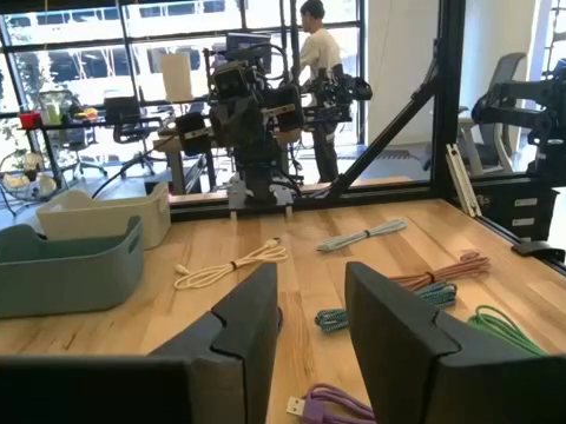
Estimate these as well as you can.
**Would you say the teal bin @ <28, 276> is less than 100 cm from the gripper's fingertips? Answer yes or no.**
Yes.

